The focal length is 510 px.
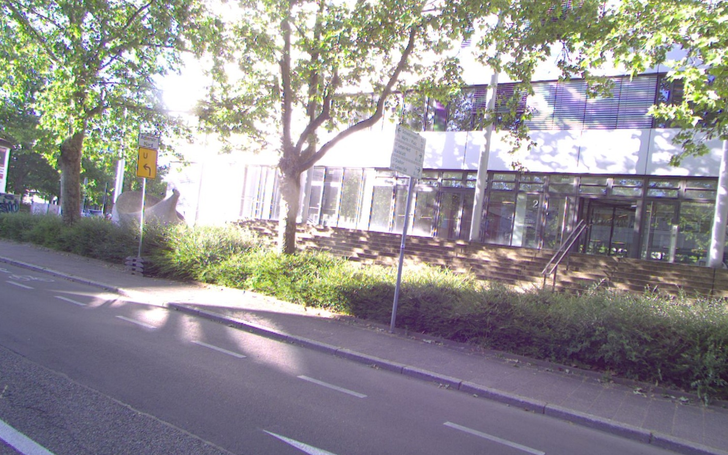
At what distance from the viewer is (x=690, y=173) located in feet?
58.3

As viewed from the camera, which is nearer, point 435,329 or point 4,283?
point 435,329

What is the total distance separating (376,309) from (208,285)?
4.83 m

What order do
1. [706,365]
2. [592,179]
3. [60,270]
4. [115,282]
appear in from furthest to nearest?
[592,179] → [60,270] → [115,282] → [706,365]

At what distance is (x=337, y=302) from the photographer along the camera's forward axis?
10249mm

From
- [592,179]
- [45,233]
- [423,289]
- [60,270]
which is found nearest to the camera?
[423,289]

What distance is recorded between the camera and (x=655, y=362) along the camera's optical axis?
6.93 metres

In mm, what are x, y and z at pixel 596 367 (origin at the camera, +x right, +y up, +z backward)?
(3558, -2060, -7486)

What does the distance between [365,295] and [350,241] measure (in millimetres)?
10075

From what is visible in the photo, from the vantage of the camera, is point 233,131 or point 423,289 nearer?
point 423,289

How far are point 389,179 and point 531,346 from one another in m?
19.0

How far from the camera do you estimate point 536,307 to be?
8220mm

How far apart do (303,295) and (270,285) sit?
1.03 m

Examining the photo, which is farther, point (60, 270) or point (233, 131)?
point (60, 270)

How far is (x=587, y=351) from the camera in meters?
7.50

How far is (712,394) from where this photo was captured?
21.2 ft

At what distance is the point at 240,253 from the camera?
1301 cm

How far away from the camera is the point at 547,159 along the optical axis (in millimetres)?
20791

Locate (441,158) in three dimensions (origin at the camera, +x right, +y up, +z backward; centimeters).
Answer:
(360, 304, -2361)

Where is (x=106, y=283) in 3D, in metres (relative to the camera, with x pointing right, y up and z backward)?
(-5.78, -1.23, -11.82)

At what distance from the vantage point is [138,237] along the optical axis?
46.9 ft

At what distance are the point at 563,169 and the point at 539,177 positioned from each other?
3.66 feet

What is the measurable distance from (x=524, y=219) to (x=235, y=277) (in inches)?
564
